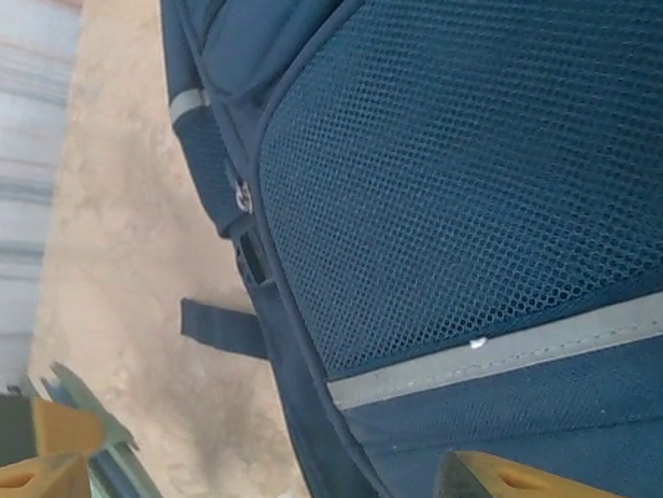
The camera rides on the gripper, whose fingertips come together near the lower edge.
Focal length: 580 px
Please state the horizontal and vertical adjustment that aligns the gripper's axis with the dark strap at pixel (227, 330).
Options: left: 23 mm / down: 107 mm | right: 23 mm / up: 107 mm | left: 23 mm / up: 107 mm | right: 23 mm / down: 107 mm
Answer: left: 23 mm / down: 107 mm
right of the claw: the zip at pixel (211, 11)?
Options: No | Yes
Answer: No
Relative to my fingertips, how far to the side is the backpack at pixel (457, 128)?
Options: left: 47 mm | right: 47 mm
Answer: right: 47 mm
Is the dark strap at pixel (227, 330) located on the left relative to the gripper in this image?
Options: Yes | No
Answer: Yes
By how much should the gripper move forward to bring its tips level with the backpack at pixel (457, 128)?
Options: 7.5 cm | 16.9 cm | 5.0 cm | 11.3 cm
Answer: 7.5 cm
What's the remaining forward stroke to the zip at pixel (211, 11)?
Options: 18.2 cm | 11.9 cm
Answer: 18.2 cm
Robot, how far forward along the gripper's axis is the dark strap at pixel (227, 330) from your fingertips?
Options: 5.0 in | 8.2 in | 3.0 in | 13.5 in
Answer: 8.2 in
